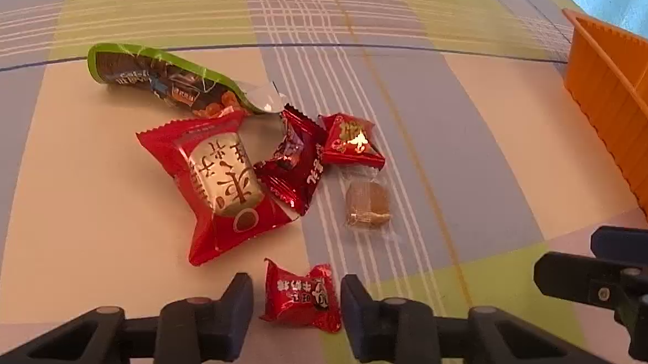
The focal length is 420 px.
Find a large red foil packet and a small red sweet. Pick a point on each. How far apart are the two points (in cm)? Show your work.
Large red foil packet: pixel (206, 161), depth ≈ 17.0 cm
Small red sweet: pixel (348, 143), depth ≈ 20.8 cm
Offset across the image ≈ 6.4 cm
Depth offset = 20.8 - 17.0 = 3.8 cm
Straight-line distance = sqrt(offset across the image^2 + depth offset^2) = sqrt(6.4^2 + 3.8^2) = 7.4 cm
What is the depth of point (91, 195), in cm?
18.8
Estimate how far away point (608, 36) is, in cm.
31.2
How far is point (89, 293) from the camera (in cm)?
16.0
